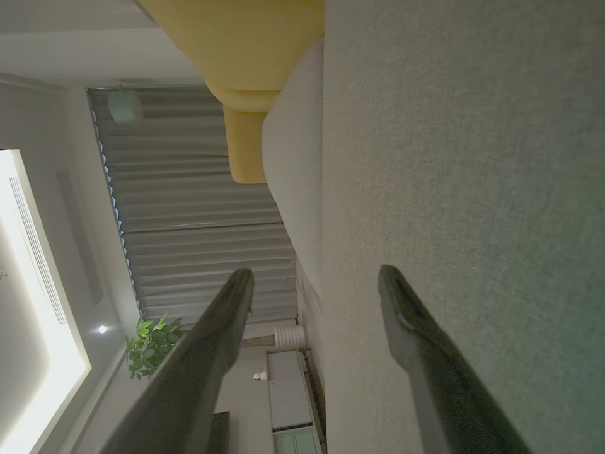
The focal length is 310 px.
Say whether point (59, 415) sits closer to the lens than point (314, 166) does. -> no
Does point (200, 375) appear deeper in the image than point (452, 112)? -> no
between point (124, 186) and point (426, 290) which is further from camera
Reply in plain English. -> The farther one is point (124, 186).
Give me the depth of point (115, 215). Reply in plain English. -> Looks like 3.583 meters.
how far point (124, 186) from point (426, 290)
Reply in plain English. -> Best guess: 4.012 meters.
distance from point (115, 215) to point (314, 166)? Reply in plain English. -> Straight line: 3.651 meters.
